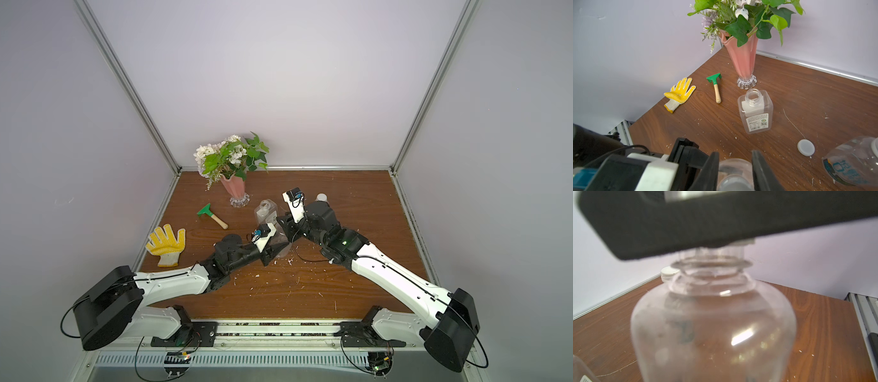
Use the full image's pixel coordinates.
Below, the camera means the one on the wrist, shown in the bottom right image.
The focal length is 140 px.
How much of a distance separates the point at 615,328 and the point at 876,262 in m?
0.76

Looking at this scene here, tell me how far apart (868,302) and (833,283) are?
0.337 feet

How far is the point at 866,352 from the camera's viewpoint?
33.8 centimetres

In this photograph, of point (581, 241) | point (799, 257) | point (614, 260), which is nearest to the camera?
point (581, 241)

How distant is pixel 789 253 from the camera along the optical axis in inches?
21.76

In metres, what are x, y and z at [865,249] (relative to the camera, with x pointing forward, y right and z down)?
(0.471, 0.396, -0.096)

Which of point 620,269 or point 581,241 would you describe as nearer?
point 581,241

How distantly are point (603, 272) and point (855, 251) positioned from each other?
78.8 cm

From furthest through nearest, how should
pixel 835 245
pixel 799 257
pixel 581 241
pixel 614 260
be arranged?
1. pixel 799 257
2. pixel 835 245
3. pixel 614 260
4. pixel 581 241

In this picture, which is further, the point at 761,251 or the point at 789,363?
the point at 761,251

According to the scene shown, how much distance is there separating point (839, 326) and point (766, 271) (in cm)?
29.3

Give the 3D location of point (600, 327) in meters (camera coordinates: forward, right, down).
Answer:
(0.340, -0.344, 0.103)

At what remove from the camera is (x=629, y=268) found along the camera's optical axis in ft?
1.63

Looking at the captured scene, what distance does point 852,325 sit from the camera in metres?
0.41

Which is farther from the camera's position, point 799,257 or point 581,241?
point 799,257

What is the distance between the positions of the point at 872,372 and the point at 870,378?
18 millimetres

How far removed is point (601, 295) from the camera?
17.17 inches

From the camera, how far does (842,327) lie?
39.8 centimetres

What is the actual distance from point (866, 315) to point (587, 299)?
2.755ft

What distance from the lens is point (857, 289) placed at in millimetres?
518

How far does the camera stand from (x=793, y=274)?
576mm

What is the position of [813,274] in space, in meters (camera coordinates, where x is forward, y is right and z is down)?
(0.550, 0.306, -0.037)

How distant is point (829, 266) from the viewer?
521 mm
